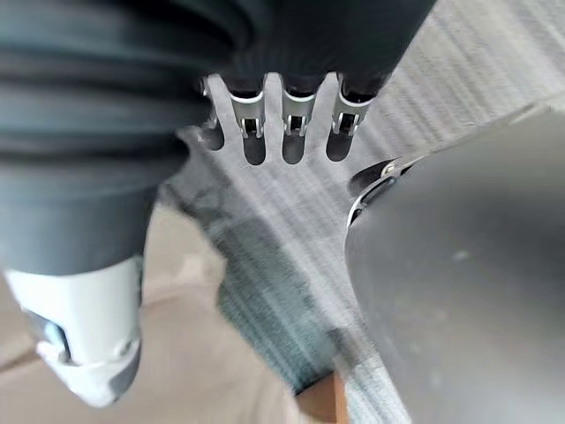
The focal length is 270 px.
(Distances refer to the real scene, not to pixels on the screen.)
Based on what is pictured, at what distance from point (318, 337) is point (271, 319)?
0.105 metres

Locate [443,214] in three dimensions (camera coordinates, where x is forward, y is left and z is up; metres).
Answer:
(0.136, -0.085, 0.004)

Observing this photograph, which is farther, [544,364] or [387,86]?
[387,86]

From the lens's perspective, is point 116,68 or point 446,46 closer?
point 116,68

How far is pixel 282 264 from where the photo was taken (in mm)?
563

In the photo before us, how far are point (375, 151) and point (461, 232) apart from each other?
1.488 feet

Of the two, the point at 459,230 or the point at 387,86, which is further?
the point at 387,86

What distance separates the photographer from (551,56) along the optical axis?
52.1 cm

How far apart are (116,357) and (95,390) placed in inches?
0.58

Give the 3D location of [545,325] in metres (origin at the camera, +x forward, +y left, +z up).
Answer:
(0.086, -0.089, -0.034)

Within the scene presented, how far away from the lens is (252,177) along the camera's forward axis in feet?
1.842

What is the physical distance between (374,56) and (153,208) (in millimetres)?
69

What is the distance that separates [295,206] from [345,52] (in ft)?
1.601

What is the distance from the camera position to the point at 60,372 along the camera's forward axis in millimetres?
69

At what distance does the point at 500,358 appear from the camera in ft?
0.300

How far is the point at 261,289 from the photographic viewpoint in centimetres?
57.0

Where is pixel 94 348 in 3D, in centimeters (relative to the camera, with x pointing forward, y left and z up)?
(6.7, 4.6, -3.2)

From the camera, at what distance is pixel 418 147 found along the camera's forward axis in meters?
0.534

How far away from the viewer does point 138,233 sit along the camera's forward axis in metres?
0.061

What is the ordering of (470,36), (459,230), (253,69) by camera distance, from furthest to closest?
(470,36) > (459,230) > (253,69)

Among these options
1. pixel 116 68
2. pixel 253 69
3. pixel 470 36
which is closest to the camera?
pixel 116 68

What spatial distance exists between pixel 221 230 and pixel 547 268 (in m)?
0.524

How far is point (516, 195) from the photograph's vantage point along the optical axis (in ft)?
0.386
